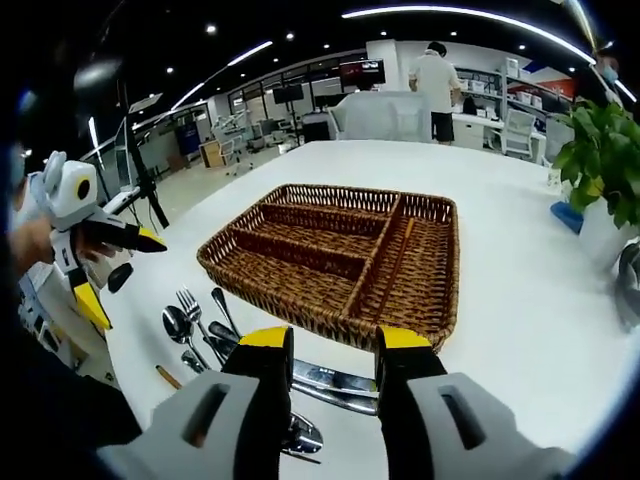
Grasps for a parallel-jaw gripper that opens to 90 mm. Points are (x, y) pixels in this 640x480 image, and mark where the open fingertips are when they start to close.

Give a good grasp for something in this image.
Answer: [[166, 341], [191, 310]]

